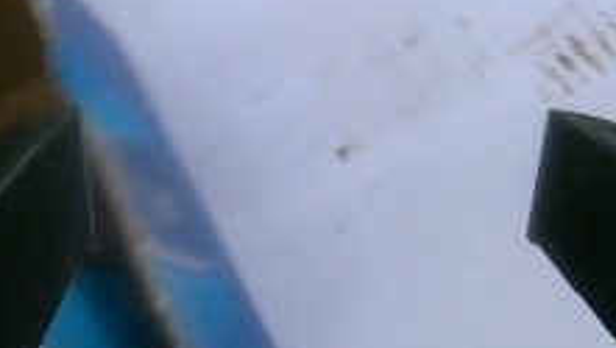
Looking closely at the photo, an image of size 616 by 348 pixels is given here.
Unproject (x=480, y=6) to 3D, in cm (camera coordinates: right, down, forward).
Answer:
(10.0, -9.8, 35.5)

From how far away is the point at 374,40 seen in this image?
0.353 meters

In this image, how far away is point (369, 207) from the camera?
1.129ft

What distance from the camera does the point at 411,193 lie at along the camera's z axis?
34.5 centimetres

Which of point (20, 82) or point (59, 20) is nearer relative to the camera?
point (59, 20)

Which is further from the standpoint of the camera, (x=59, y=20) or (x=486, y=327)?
(x=486, y=327)

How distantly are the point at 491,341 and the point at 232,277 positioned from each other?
141 millimetres

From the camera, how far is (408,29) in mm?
354

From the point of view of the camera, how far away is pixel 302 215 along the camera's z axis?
344 millimetres

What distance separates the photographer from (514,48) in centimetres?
35.2

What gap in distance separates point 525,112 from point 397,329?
0.139 m

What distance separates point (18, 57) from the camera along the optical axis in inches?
12.05

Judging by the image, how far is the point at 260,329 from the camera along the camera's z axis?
12.83 inches

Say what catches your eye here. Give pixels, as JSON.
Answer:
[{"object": "box", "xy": [176, 249]}]

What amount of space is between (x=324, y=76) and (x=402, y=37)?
0.051 m

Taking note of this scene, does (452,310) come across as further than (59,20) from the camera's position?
Yes

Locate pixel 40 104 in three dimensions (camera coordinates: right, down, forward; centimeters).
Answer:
(-15.9, -4.1, 34.4)

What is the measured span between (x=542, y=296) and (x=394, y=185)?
96 millimetres
